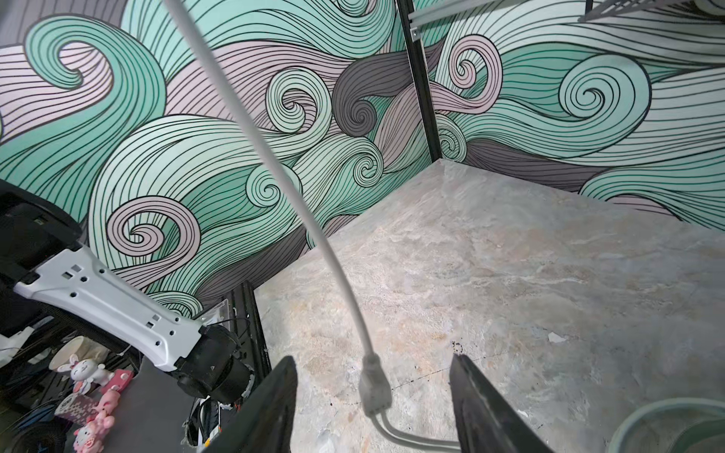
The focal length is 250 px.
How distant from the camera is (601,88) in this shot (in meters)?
0.458

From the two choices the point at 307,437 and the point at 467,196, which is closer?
the point at 307,437

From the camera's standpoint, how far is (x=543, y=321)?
15.51 inches

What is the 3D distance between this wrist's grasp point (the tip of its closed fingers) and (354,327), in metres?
0.437

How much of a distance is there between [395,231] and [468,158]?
1.145 feet

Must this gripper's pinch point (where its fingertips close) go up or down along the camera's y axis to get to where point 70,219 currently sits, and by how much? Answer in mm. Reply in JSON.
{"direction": "up", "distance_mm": 54}

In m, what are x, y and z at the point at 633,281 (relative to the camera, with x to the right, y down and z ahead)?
(0.401, 0.084, 0.393)

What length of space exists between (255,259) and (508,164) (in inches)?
29.86

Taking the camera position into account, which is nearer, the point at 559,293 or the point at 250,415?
the point at 250,415

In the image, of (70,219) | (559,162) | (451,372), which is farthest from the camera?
(559,162)

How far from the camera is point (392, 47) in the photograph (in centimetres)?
72.6

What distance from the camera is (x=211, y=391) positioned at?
414 millimetres

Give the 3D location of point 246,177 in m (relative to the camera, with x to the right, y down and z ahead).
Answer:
(-0.327, -0.109, 0.657)

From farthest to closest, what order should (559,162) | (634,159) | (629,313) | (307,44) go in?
(307,44)
(559,162)
(634,159)
(629,313)

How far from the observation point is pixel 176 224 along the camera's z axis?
2.021 feet

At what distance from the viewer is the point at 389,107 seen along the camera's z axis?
78.8 centimetres

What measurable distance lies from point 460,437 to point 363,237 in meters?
0.629

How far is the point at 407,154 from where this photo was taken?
0.881 metres

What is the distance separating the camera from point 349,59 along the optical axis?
0.681 metres

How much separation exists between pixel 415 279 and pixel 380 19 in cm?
64.4

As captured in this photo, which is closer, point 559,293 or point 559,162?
point 559,293

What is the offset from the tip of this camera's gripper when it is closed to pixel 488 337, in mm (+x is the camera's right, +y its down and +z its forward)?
(185, 120, 311)

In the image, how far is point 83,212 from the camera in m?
0.526

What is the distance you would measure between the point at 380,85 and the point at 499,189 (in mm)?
435

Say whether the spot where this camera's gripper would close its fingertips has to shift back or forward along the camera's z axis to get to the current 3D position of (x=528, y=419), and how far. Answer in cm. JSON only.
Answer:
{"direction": "forward", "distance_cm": 22.4}

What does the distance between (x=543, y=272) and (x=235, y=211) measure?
0.710 m

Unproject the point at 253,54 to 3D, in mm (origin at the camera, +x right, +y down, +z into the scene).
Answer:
(-271, -358, 576)
